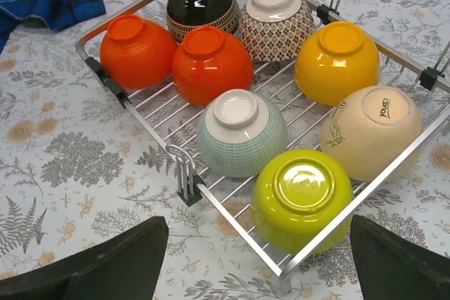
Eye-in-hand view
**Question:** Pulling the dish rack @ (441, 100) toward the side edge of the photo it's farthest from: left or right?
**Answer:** left

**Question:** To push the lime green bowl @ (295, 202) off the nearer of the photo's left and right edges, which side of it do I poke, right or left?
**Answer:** left

